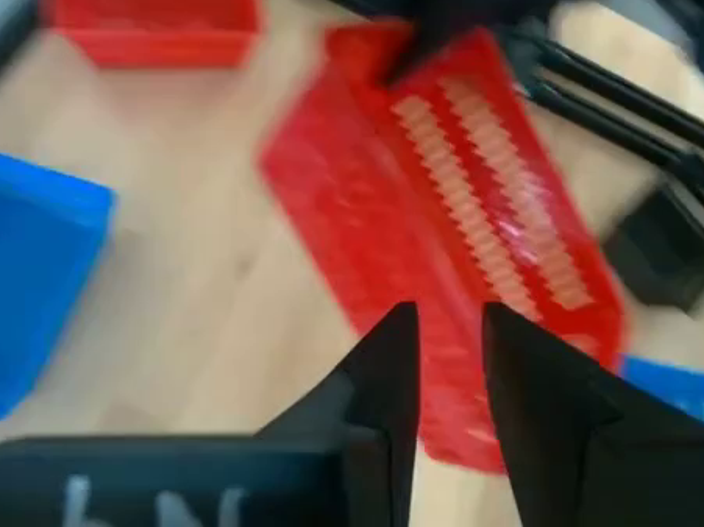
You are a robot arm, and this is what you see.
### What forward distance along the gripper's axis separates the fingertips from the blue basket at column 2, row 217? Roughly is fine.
248 millimeters ahead.

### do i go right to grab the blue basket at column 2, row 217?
No

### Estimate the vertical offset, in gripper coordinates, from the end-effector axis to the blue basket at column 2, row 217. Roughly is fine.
It's 52 millimeters down in the gripper's frame.

